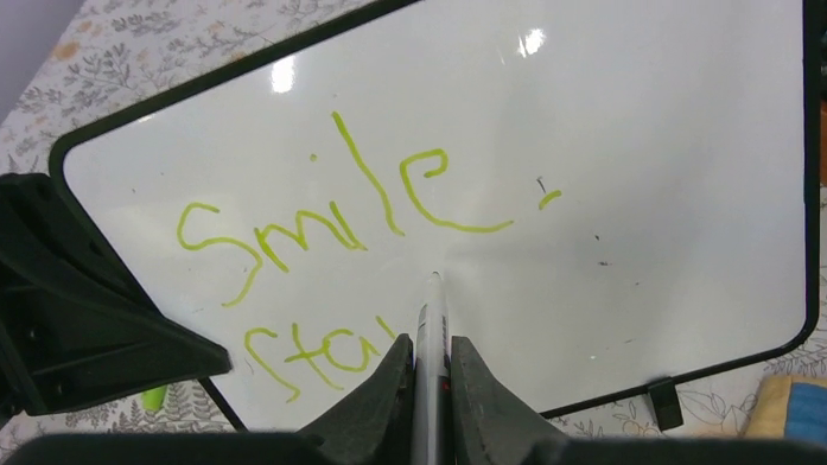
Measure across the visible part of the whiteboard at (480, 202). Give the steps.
True size ≈ 31.2 cm
Edge pixels: (101, 230), (804, 180)
Apparent size = √((804 − 101)² + (230 − 180)²) = 705 px
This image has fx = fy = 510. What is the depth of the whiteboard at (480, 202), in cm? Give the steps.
Distance = focal length × true size ÷ apparent size = 510 × 31.2 ÷ 705 = 22.6 cm
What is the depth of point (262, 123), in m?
0.20
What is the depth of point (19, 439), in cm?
38.7
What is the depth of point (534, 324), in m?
0.26
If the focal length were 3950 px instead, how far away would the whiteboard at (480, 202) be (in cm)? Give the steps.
Distance = focal length × true size ÷ apparent size = 3950 × 31.2 ÷ 705 = 174.8 cm
